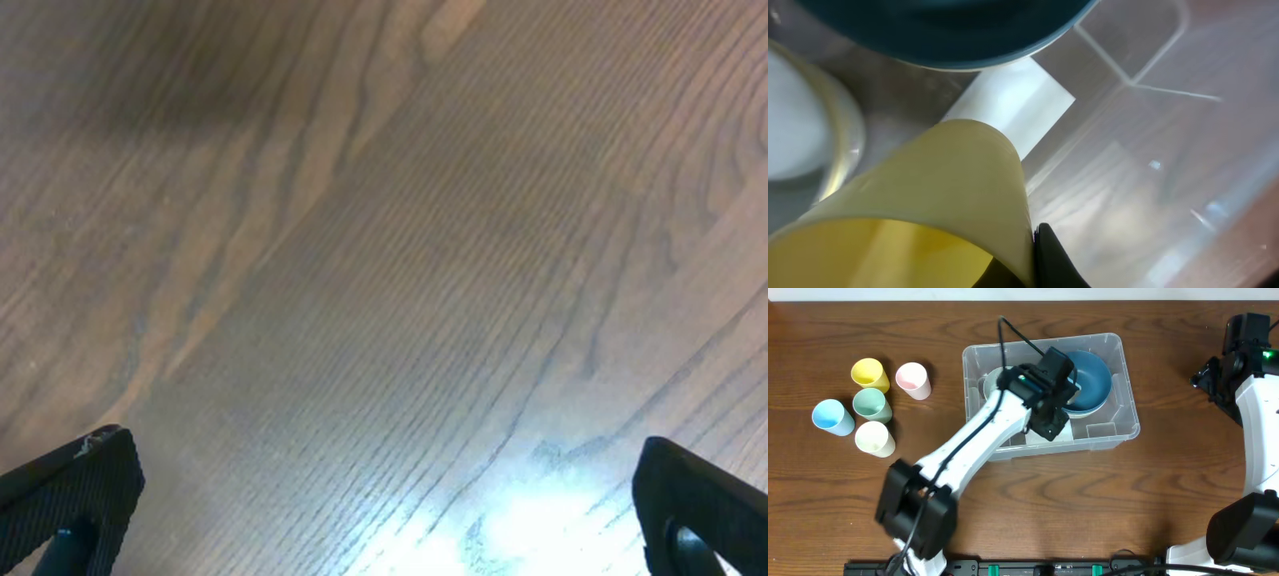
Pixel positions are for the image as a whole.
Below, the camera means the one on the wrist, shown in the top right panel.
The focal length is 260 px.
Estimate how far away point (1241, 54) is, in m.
0.224
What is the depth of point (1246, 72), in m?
0.227
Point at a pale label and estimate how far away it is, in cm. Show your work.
Location: (1011, 101)
Edge pixels: (975, 79), (1041, 137)
Span in the image = √((1041 − 975)² + (137 − 79)²) = 88 px
Real span ≈ 7.2 cm
Distance from the camera = focal length × real span / span in the image = 260 × 7.2 / 88 = 21.3 cm
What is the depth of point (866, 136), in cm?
20.4
